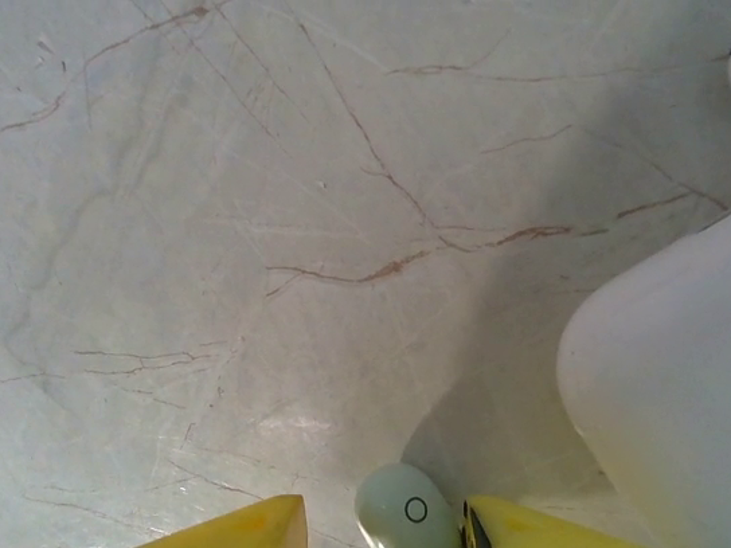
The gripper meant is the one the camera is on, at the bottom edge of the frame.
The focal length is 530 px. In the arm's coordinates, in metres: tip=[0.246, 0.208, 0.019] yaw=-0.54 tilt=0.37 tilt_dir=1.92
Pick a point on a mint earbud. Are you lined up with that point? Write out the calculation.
Mint earbud: at (407, 521)
Where the gripper would land: (383, 523)
Offset right in the picture ~ 0.003 m
Offset up in the picture ~ 0.001 m
Picture right, in the arm's axes = (cos(yaw), sin(yaw)) = (cos(-0.54), sin(-0.54)) = (0.858, -0.514)
Picture up, in the arm's axes = (-sin(yaw), cos(yaw)) = (0.514, 0.858)
Move = offset right * picture right + offset up * picture up = 0.003 * (0.858, -0.514) + 0.001 * (0.514, 0.858) = (0.003, -0.001) m
New position = tip + move = (0.246, 0.208) + (0.003, -0.001) = (0.249, 0.207) m
Distance to move = sqrt(0.003**2 + (-0.001)**2) = 0.003 m
Lined up (within 0.02 m)? 0.003 < 0.02, so yes
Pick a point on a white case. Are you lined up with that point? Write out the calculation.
White case: at (704, 404)
Where the gripper would land: (383, 523)
Offset right in the picture ~ 0.043 m
Offset up in the picture ~ 0.032 m
Picture right, in the arm's axes = (cos(yaw), sin(yaw)) = (cos(-0.54), sin(-0.54)) = (0.858, -0.514)
Picture up, in the arm's axes = (-sin(yaw), cos(yaw)) = (0.514, 0.858)
Move = offset right * picture right + offset up * picture up = 0.043 * (0.858, -0.514) + 0.032 * (0.514, 0.858) = (0.053, 0.005) m
New position = tip + move = (0.246, 0.208) + (0.053, 0.005) = (0.299, 0.213) m
Distance to move = sqrt(0.053**2 + 0.005**2) = 0.053 m
Lined up (within 0.02 m)? 0.053 >= 0.02, so no
